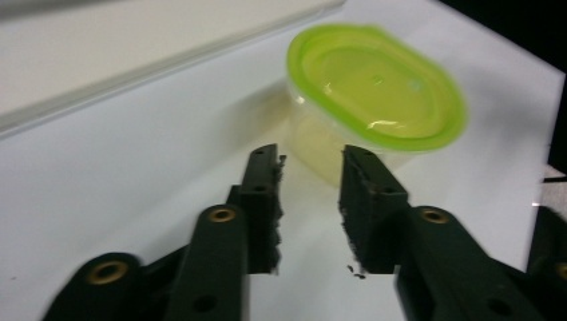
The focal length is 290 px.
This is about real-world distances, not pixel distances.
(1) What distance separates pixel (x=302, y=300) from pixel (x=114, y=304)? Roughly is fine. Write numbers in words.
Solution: Eleven centimetres
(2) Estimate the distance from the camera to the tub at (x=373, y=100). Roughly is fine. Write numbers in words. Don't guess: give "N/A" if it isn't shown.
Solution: Sixteen centimetres
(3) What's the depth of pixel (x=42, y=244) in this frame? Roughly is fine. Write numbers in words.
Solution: Thirteen centimetres
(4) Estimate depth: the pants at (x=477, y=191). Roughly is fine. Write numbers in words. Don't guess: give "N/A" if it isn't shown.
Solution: N/A
